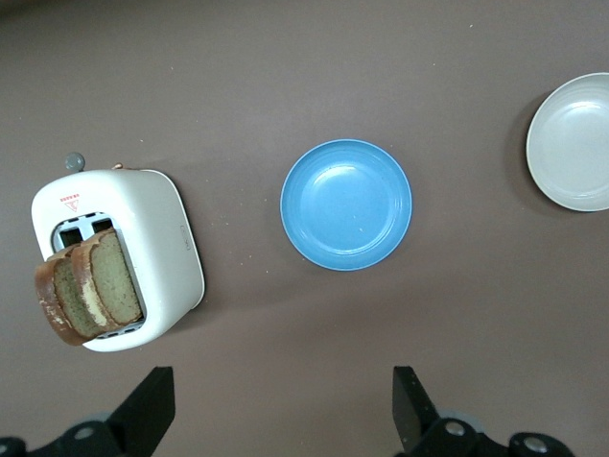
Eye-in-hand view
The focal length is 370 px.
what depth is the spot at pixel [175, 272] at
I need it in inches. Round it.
20 inches.

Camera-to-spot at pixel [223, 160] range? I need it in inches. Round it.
23 inches.

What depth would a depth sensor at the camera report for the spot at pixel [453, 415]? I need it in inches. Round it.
24 inches.

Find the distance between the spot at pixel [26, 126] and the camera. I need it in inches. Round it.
23 inches.

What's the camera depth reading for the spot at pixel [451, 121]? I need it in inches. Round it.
22 inches.

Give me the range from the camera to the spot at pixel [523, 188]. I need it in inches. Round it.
23 inches.

